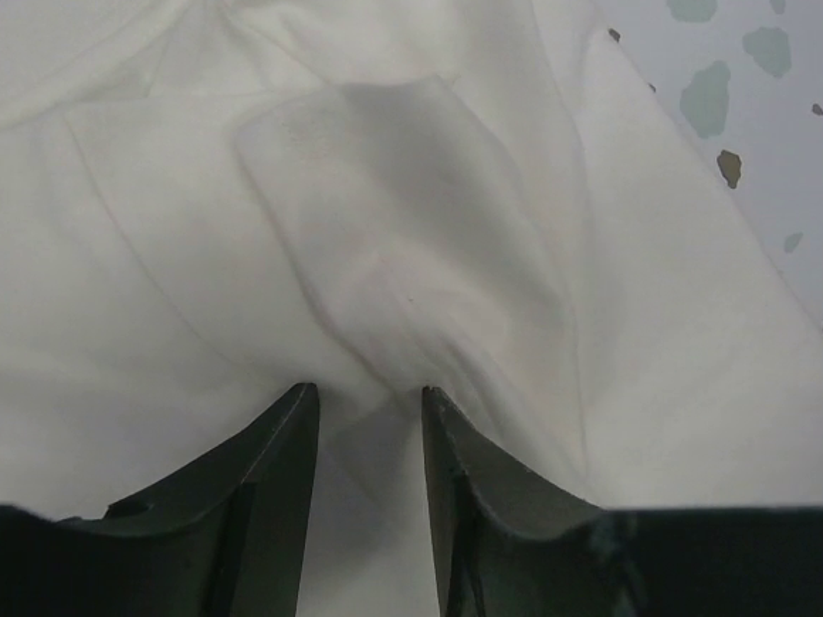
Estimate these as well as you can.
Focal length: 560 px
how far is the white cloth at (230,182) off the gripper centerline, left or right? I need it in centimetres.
left by 3.6 centimetres
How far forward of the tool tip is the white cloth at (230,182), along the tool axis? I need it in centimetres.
approx. 4.1 centimetres
